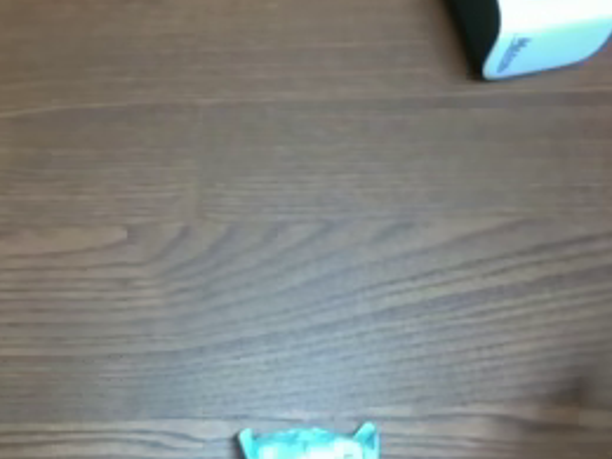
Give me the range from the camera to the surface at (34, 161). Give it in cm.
Approx. 48.4 cm.
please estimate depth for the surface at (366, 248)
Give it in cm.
Approx. 51.3 cm.
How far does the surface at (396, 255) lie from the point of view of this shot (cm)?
Approx. 51.6 cm.
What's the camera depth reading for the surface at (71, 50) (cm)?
Approx. 51.8 cm.
